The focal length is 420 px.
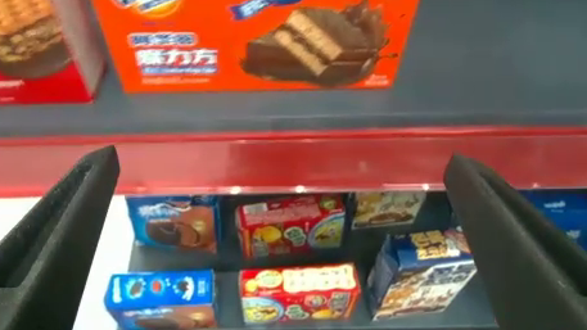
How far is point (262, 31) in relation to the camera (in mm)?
236

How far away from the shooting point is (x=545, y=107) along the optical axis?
0.899ft

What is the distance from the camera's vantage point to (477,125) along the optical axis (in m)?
0.268

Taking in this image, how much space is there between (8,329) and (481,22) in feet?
1.161

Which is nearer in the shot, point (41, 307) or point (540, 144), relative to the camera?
point (41, 307)

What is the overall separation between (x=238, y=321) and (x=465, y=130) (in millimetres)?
411

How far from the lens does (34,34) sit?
0.703 ft

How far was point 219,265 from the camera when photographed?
2.021ft

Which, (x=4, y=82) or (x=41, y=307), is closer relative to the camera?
(x=41, y=307)

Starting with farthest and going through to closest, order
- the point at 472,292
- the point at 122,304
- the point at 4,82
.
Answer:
the point at 472,292, the point at 122,304, the point at 4,82

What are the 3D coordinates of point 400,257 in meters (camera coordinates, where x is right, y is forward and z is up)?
(0.117, 0.474, -0.102)

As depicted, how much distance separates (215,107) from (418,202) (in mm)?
452

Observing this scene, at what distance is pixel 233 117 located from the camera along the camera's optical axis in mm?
253

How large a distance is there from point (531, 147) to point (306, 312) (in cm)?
36.4

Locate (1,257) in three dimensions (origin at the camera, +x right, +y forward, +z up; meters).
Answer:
(-0.058, 0.077, -0.018)

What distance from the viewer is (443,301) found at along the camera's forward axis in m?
0.544

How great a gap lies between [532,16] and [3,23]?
0.361m

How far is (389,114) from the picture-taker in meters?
0.261

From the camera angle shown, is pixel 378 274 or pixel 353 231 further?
pixel 353 231

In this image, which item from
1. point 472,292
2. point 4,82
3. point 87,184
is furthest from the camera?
point 472,292

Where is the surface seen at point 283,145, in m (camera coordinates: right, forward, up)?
(-0.007, 0.253, 0.011)

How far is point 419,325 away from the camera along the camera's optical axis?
56.3cm

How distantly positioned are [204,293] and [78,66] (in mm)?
340
